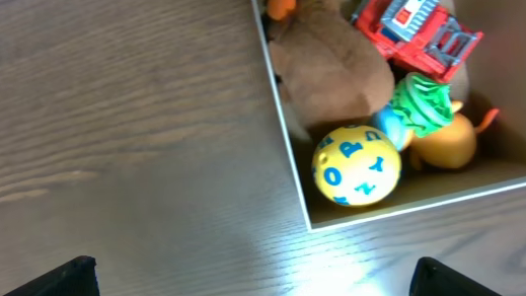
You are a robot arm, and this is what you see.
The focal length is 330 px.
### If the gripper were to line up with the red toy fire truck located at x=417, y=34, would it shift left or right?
Right, judging by the image.

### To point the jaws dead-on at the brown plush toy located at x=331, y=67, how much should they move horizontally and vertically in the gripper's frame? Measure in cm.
To center the brown plush toy located at x=331, y=67 on the tool axis, the gripper moves 5.8 centimetres to the right and 2.8 centimetres up.

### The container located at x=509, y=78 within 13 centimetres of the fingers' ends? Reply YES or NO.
NO

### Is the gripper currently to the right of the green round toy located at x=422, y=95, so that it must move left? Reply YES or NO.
NO

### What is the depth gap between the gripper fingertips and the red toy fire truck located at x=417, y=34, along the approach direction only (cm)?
The red toy fire truck located at x=417, y=34 is 19.5 centimetres ahead.

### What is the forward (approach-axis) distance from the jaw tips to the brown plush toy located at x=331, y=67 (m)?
0.166 metres along the approach axis.

